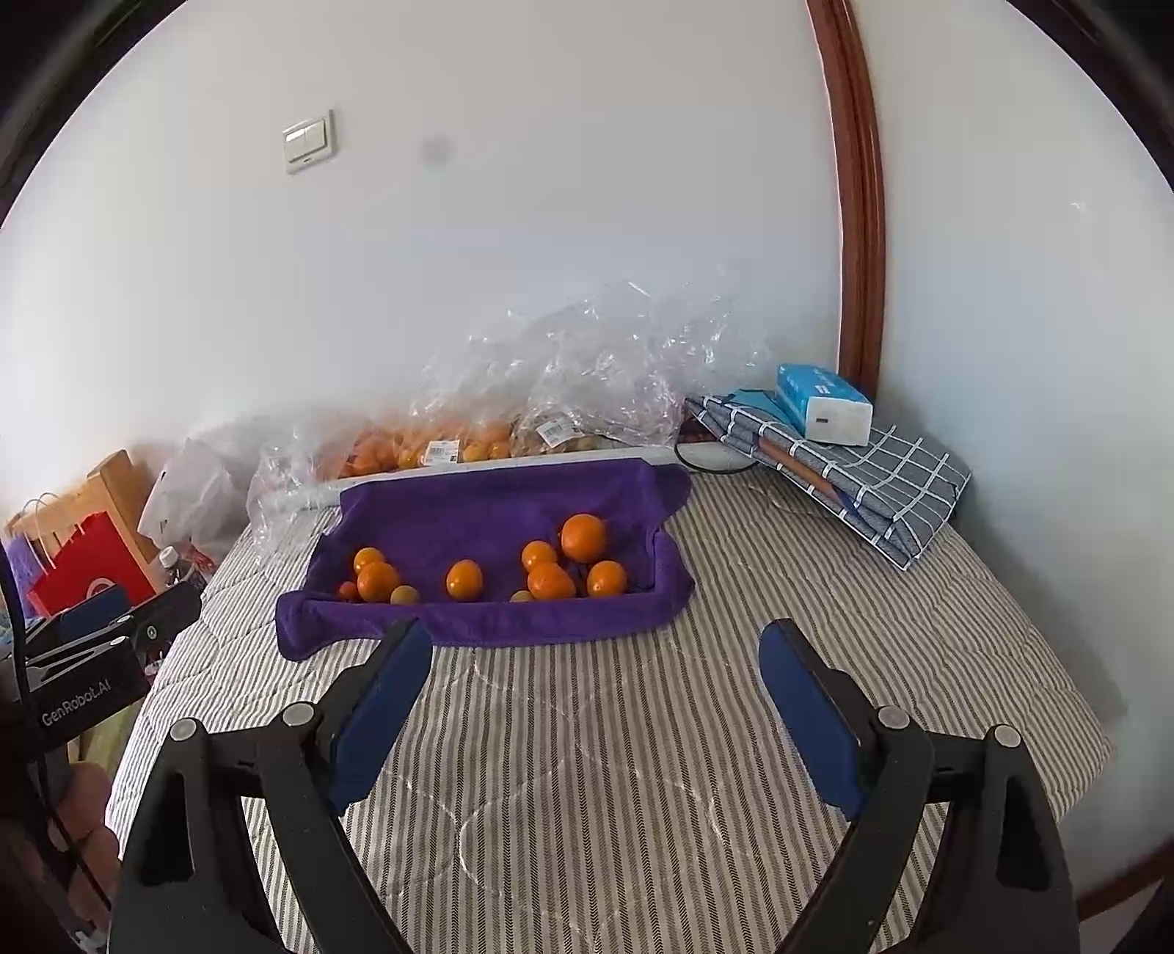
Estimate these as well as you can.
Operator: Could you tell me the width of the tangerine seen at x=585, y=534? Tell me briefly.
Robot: About 39 millimeters.
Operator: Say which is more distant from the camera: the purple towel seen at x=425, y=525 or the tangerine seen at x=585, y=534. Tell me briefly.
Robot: That would be the purple towel.
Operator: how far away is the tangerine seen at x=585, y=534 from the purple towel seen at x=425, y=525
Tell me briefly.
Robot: Somewhere around 201 millimeters.
